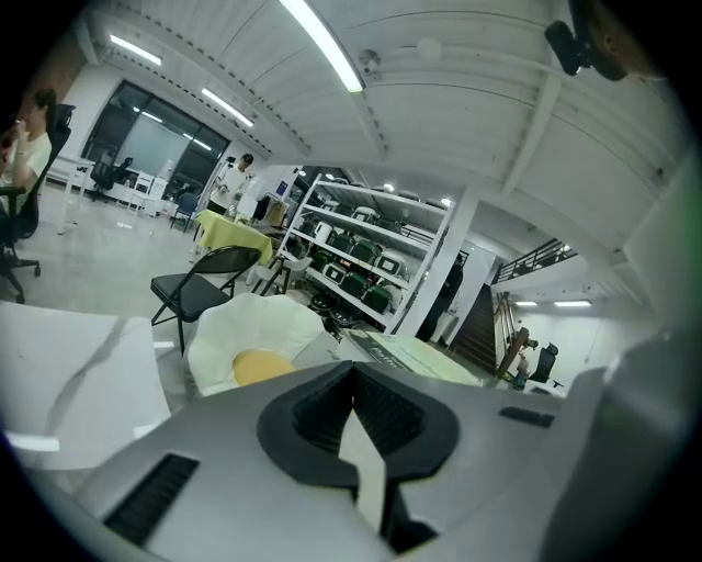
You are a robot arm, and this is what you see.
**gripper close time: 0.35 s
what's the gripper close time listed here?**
the gripper close time is 0.35 s.

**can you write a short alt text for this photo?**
a wide fisheye view from a gripper in a bright workshop-like room with chairs, tables and a tall white shelving unit.

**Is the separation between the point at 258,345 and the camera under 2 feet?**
No

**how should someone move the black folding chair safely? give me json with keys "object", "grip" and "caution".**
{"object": "black folding chair", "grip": "hold the backrest frame and lift it clear of the floor", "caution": "keep fingers away from the folding joints"}

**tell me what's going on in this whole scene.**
it's a large indoor space with a white ceiling, long strip lights and a shiny pale floor. there are chairs, a table with a yellow-green cloth and white shelves loaded with similar-looking items, plus a staircase off to the right. a person sits at the left edge and another stands further back, while a grey gripper with dark jaws fills the foreground.

